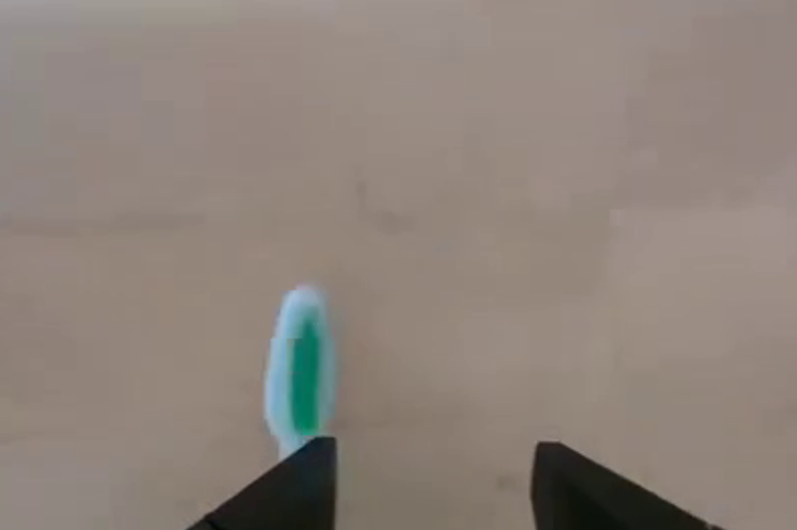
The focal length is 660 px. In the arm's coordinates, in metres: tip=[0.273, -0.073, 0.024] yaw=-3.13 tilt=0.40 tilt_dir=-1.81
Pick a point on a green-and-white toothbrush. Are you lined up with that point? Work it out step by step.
Green-and-white toothbrush: at (301, 371)
Where the gripper would land: (402, 445)
Gap right in the picture: about -0.022 m
Gap up in the picture: about 0.016 m
Picture right, in the arm's axes = (cos(yaw), sin(yaw)) = (cos(-3.13), sin(-3.13)) = (-1.000, -0.012)
Picture up, in the arm's axes = (-sin(yaw), cos(yaw)) = (0.012, -1.000)
Move = gap right * picture right + gap up * picture up = -0.022 * (-1.000, -0.012) + 0.016 * (0.012, -1.000) = (0.022, -0.016) m
New position = tip + move = (0.273, -0.073) + (0.022, -0.016) = (0.295, -0.089) m
Length of the move = sqrt(0.022^2 + (-0.016)^2) = 0.027 m
Lined up (within 0.02 m)? 0.027 >= 0.02, so no
